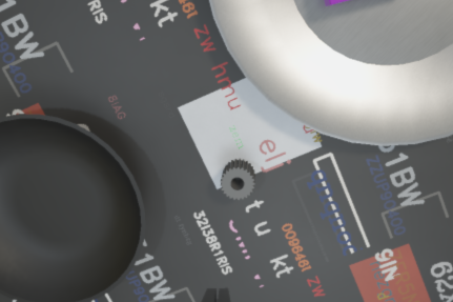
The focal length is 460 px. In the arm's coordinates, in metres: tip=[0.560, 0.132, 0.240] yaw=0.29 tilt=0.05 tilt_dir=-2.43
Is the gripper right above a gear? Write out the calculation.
Gear: at (238, 185)
Going straight down, the gripper lands at: (238, 171)
Offset right in the image ≈ -0.001 m
Offset up in the image ≈ -0.014 m
Image right, in the arm's axes = (cos(yaw), sin(yaw)) = (cos(0.29), sin(0.29)) = (0.958, 0.286)
Image up, in the arm's axes = (-sin(yaw), cos(yaw)) = (-0.286, 0.958)
Move = offset right × image right + offset up × image up = -0.001 × (0.958, 0.286) + (-0.014) × (-0.286, 0.958) = (0.003, -0.014) m
Target = tip + move = (0.560, 0.132) + (0.003, -0.014) = (0.563, 0.118) m
Distance to move = √(0.003² + (-0.014)²) = 0.014 m
Lined up (within 0.02 m)? 0.014 < 0.02, so yes
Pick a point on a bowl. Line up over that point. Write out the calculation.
Bowl: at (41, 210)
Going straight down, the gripper lands at: (238, 171)
Offset right in the image ≈ -0.144 m
Offset up in the image ≈ -0.036 m
Image right, in the arm's axes = (cos(yaw), sin(yaw)) = (cos(0.29), sin(0.29)) = (0.958, 0.286)
Image up, in the arm's axes = (-sin(yaw), cos(yaw)) = (-0.286, 0.958)
Move = offset right × image right + offset up × image up = -0.144 × (0.958, 0.286) + (-0.036) × (-0.286, 0.958) = (-0.128, -0.076) m
Target = tip + move = (0.560, 0.132) + (-0.128, -0.076) = (0.432, 0.056) m
Distance to move = √((-0.128)² + (-0.076)²) = 0.149 m
Lined up before moving (within 0.02 m)? 0.149 ≥ 0.02, so no
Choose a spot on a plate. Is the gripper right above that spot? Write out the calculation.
Plate: at (410, 36)
Going straight down, the gripper lands at: (238, 171)
Offset right in the image ≈ 0.111 m
Offset up in the image ≈ 0.085 m
Image right, in the arm's axes = (cos(yaw), sin(yaw)) = (cos(0.29), sin(0.29)) = (0.958, 0.286)
Image up, in the arm's axes = (-sin(yaw), cos(yaw)) = (-0.286, 0.958)
Move = offset right × image right + offset up × image up = 0.111 × (0.958, 0.286) + 0.085 × (-0.286, 0.958) = (0.082, 0.113) m
Target = tip + move = (0.560, 0.132) + (0.082, 0.113) = (0.642, 0.245) m
Distance to move = √(0.082² + 0.113²) = 0.140 m
Lined up (within 0.02 m)? 0.140 ≥ 0.02, so no
